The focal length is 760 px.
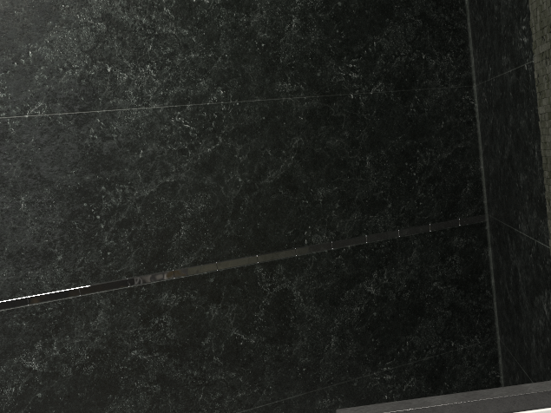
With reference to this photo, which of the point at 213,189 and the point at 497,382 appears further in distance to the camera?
the point at 497,382

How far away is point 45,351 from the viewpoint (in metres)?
2.56

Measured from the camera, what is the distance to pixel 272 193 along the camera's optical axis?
2.81 m

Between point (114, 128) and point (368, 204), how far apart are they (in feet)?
3.15

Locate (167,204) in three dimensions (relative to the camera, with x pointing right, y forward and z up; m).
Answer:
(-0.35, 2.68, 0.01)

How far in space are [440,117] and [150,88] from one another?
1.15 metres

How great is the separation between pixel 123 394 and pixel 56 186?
709 mm

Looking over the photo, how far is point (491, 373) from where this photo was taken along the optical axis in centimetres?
319

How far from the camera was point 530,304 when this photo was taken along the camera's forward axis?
97.7 inches

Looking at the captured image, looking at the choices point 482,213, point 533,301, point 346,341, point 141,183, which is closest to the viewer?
point 533,301

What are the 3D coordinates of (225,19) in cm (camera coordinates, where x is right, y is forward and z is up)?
(-16, 273, 65)

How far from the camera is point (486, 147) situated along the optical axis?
301cm

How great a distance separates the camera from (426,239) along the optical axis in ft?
10.0

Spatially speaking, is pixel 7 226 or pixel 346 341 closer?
pixel 7 226

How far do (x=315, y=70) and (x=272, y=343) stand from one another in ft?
3.34

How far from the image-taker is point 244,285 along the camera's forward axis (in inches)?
109

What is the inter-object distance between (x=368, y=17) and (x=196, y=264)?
3.72 ft

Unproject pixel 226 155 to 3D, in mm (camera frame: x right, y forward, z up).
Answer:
(-162, 2746, 177)

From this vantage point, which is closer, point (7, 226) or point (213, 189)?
point (7, 226)

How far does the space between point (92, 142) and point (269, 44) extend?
0.70 m

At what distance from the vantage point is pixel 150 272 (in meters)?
2.66

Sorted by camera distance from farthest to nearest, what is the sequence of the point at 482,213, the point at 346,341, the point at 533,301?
the point at 482,213 > the point at 346,341 > the point at 533,301

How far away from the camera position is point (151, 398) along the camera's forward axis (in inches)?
105
